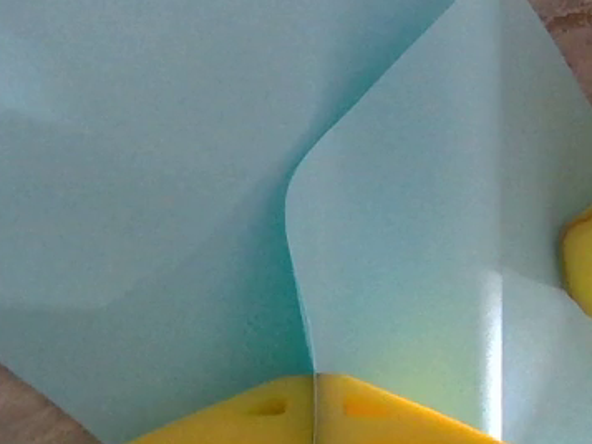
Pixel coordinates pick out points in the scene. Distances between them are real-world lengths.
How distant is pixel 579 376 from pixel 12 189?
104mm

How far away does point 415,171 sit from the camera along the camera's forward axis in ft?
0.342

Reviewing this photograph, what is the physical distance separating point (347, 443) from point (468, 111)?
6.1 centimetres

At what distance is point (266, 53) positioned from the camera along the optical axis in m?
0.093

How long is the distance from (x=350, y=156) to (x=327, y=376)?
0.033 meters

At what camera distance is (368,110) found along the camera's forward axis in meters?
0.100

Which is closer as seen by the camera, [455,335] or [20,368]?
[20,368]

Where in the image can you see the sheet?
(95, 53)

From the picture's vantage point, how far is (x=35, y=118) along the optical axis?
80mm

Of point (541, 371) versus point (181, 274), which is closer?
point (181, 274)

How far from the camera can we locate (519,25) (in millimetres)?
115

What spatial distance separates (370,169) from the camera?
101 millimetres

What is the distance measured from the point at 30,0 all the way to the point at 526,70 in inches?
3.28

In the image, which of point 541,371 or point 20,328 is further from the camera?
point 541,371

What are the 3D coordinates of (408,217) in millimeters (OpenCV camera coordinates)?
(18, -1, 104)

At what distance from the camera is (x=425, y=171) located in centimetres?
10.5

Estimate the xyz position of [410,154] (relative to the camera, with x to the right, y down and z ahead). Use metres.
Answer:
(0.018, -0.011, 0.104)

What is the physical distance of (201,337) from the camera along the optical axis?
0.091 metres
